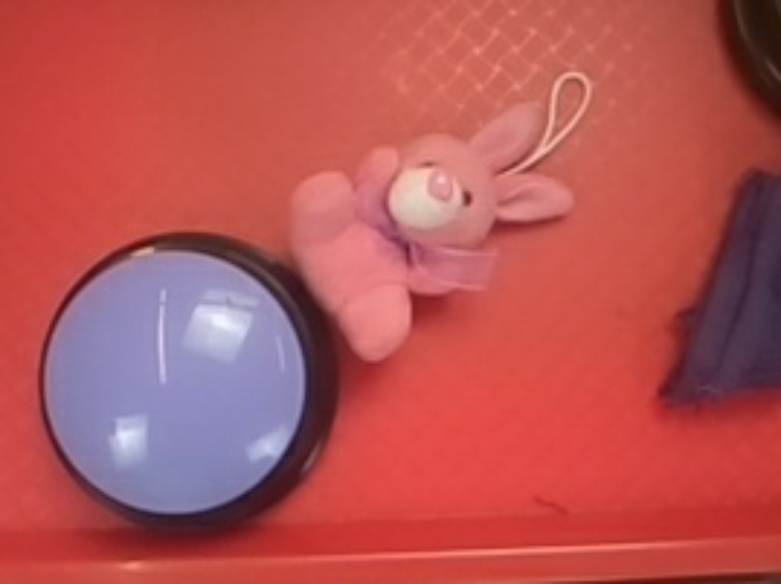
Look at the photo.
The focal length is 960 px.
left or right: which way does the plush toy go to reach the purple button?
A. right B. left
B
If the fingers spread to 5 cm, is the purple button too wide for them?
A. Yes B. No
A
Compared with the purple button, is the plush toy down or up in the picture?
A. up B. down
A
